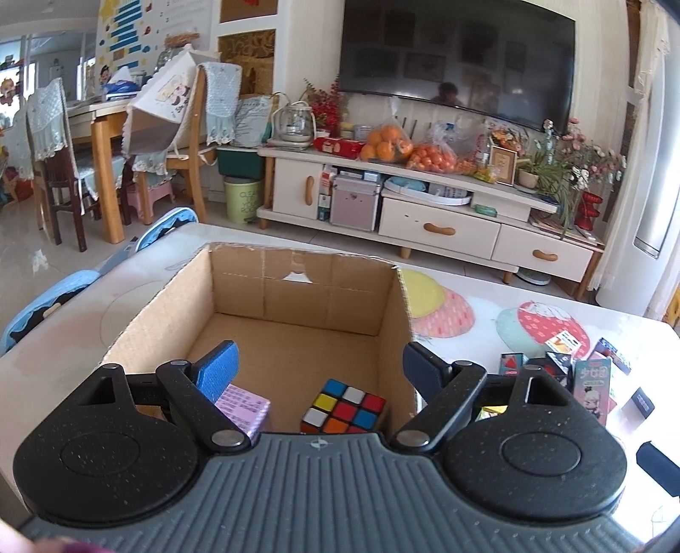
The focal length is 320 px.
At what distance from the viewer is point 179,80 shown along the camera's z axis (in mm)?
1138

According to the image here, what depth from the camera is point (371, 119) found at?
1.416 m

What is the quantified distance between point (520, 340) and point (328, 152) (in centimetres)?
116.0

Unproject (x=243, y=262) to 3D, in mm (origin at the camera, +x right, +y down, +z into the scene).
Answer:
(-80, -7, 311)

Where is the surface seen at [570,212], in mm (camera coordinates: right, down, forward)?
(1122, -255, 1082)

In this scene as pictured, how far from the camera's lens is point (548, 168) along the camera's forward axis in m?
1.111

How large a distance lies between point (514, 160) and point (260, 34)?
1467 mm

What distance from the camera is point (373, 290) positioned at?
0.302m

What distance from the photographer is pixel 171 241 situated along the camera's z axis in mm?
536

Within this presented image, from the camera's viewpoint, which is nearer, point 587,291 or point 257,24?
point 587,291

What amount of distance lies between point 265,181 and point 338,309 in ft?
4.352

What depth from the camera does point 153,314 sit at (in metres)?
0.217

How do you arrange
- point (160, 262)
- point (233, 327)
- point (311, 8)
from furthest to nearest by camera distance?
point (311, 8)
point (160, 262)
point (233, 327)

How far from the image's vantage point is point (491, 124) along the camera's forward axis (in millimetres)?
1219

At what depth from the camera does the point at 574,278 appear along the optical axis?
1.109m

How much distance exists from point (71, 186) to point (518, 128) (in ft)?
7.136

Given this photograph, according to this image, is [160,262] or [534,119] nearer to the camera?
[160,262]
